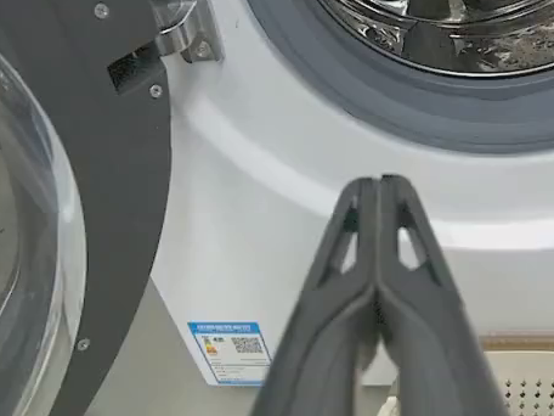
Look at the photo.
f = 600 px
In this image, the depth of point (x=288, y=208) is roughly 458 mm.
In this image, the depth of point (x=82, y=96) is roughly 320 mm.
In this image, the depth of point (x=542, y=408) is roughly 517 mm.
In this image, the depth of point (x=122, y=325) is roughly 401 mm.
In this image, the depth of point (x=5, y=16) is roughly 278 mm.
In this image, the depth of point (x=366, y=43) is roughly 436 mm.
